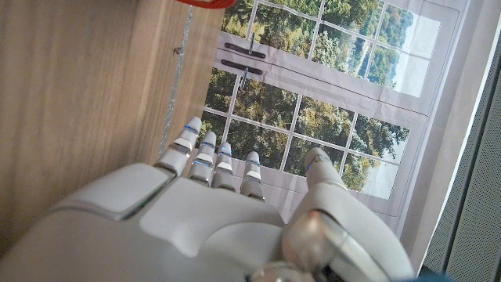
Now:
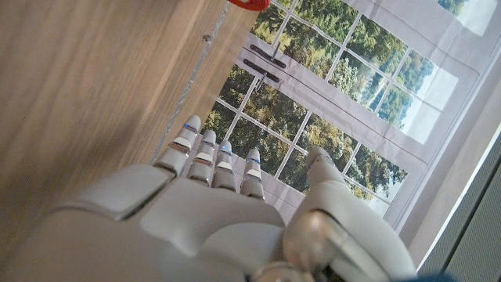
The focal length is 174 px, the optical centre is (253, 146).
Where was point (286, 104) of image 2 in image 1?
[274, 94]
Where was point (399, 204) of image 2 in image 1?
[407, 162]
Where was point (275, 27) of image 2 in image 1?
[245, 18]
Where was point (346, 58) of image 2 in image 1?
[324, 31]
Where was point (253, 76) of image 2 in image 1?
[234, 75]
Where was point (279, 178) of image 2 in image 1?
[285, 169]
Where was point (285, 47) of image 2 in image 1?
[260, 36]
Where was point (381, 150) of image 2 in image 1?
[379, 114]
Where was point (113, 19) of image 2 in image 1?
[60, 64]
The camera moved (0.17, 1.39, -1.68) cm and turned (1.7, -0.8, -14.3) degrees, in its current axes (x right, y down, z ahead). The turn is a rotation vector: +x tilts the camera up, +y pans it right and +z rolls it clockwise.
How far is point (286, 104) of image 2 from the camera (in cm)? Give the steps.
In image 1: (274, 94)
Lens distortion: small
Corrected for the turn = (274, 94) rotated by (-1.7, 0.8, 14.3) degrees = (288, 106)
Disparity in x = 288 − 286 = 2 px, too small to triangulate
Depth by eye ≈ 55.8 cm
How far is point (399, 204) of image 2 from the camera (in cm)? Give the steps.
In image 1: (407, 162)
Lens distortion: small, but non-square pixels can throw off triangulation
Depth by eye ≈ 60.7 cm
